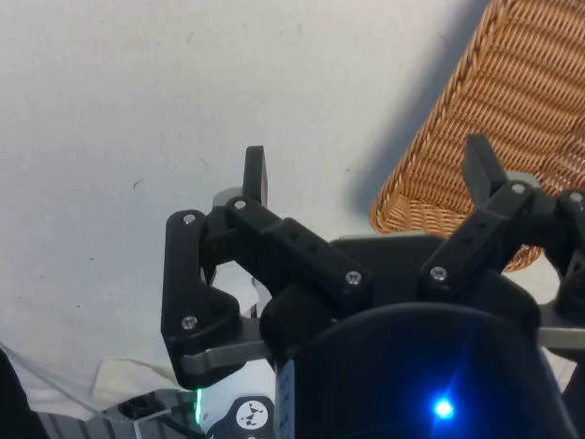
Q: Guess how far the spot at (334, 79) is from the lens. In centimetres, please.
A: 54.6 centimetres
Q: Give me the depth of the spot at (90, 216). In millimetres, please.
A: 642 millimetres
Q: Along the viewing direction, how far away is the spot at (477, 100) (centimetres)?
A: 54.9 centimetres
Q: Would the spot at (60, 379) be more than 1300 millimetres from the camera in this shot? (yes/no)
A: No
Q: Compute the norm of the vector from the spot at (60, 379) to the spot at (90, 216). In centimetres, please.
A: 31.2 centimetres
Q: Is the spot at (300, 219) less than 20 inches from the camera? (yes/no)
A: No
